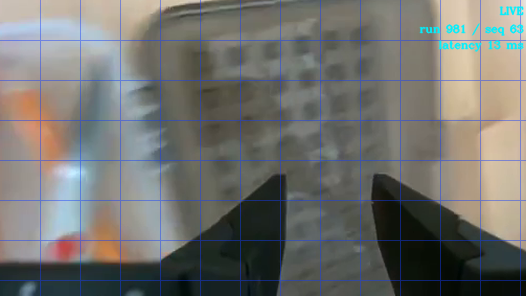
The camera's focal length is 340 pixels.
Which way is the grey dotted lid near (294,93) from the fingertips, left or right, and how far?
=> Left by 14 mm.
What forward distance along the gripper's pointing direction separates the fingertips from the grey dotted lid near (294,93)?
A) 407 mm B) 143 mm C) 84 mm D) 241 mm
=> C
